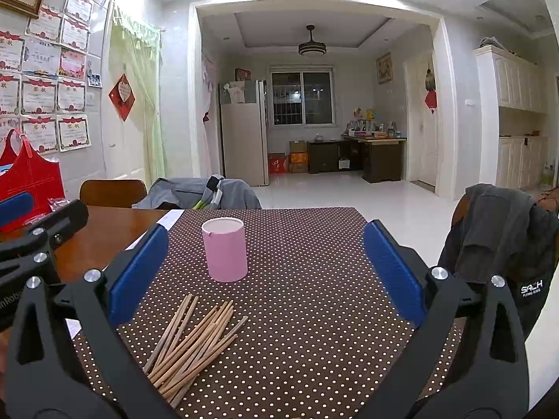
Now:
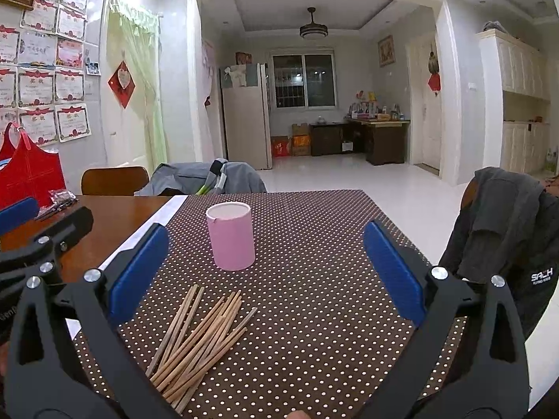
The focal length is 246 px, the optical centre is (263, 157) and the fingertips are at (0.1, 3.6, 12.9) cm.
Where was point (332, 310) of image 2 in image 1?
[321, 320]
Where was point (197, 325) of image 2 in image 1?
[190, 331]
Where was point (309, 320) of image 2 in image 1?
[298, 329]
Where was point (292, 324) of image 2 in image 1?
[280, 332]
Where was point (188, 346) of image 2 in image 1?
[182, 350]
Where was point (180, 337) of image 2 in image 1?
[174, 342]
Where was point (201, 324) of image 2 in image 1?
[194, 330]
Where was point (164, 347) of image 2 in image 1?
[158, 350]
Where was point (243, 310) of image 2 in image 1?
[235, 319]
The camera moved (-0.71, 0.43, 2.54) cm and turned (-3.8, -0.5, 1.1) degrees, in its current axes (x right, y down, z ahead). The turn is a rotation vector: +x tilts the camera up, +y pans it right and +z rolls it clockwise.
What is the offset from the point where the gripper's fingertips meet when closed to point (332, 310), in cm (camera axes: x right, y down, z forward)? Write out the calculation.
Same point in image 1: (321, 320)
Lens distortion: too large to triangulate
Estimated depth: about 29.6 cm
Right of the camera: about 9.9 cm
Down from the camera: about 22.2 cm
From the fingertips = (right, down, depth) - fingertips = (9.9, 22.2, 29.6) - (0.1, 3.6, 12.9) = (9.8, 18.6, 16.7) cm
Between the fingers? no
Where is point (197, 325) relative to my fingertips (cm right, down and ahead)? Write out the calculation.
Same point in image 1: (190, 331)
Lens distortion: too large to triangulate
Estimated depth: about 27.8 cm
Right of the camera: about -9.4 cm
Down from the camera: about 23.7 cm
From the fingertips = (right, down, depth) - fingertips = (-9.4, 23.7, 27.8) - (0.1, 3.6, 12.9) = (-9.5, 20.1, 14.9) cm
Between the fingers? no
